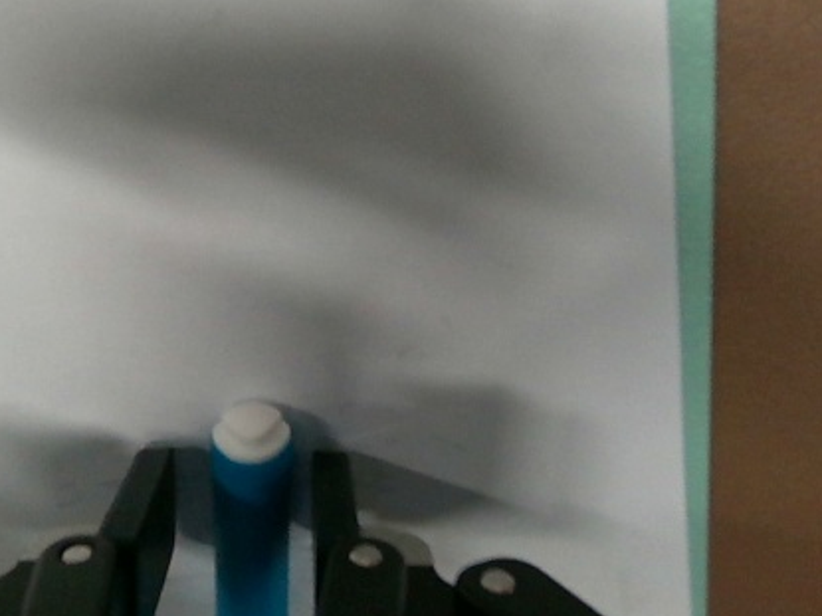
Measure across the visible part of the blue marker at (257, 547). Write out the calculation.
Actual size ≈ 1.5 cm
Endpoints: (214, 547), (290, 547)
Size in the image = 290 − 214 = 76 px
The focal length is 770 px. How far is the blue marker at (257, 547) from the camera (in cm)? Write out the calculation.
Depth = focal length × actual size / size in the image = 770 × 1.5 / 76 = 15.2 cm
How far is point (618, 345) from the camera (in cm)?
14.6
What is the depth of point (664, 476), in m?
0.154
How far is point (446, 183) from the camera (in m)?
0.139
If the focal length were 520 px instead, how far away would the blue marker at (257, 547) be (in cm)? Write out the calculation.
Depth = focal length × actual size / size in the image = 520 × 1.5 / 76 = 10.3 cm
